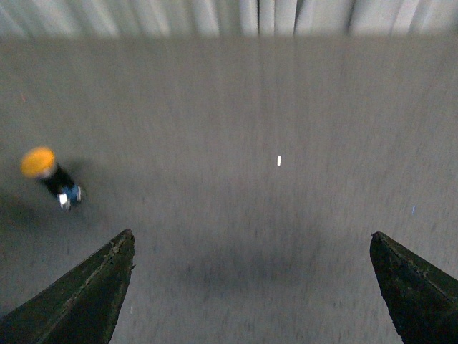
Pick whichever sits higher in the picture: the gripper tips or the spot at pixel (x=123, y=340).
In the picture, the gripper tips appear higher than the spot at pixel (x=123, y=340).
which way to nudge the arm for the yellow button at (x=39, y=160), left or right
My answer: left.
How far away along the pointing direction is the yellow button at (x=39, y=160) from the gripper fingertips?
About 20.8 cm, forward only.
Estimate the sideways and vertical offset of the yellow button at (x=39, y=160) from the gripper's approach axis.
You'd move 22.4 cm left and 7.6 cm down.
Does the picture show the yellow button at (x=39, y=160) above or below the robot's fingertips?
The yellow button at (x=39, y=160) appears above the robot's fingertips in the picture.
